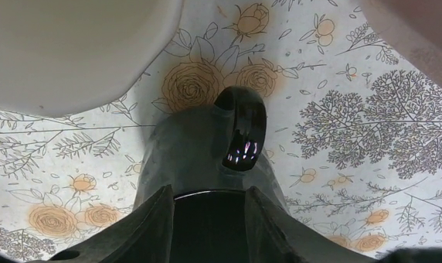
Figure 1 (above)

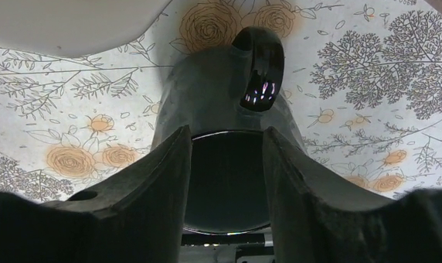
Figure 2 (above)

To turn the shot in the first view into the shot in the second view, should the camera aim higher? No
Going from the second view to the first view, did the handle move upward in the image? No
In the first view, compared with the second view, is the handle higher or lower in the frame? Lower
